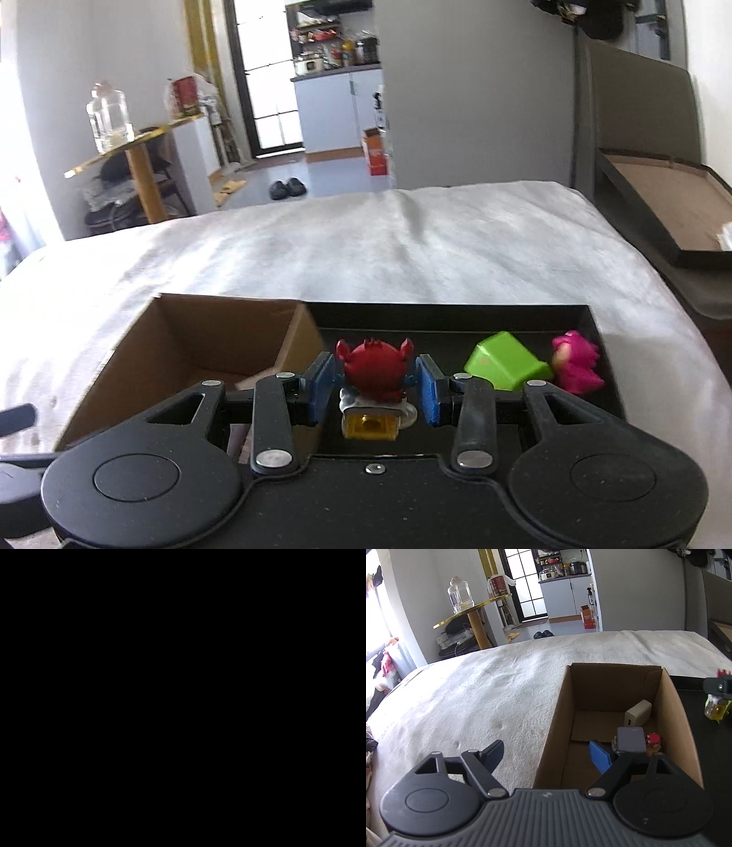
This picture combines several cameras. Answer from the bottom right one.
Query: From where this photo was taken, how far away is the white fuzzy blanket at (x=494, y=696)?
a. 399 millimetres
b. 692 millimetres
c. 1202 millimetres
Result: a. 399 millimetres
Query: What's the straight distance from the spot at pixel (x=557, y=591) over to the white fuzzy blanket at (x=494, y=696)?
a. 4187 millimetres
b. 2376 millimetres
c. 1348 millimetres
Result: b. 2376 millimetres
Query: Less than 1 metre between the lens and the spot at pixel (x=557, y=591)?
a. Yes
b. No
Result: b. No
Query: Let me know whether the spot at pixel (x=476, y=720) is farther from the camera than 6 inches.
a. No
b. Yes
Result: b. Yes
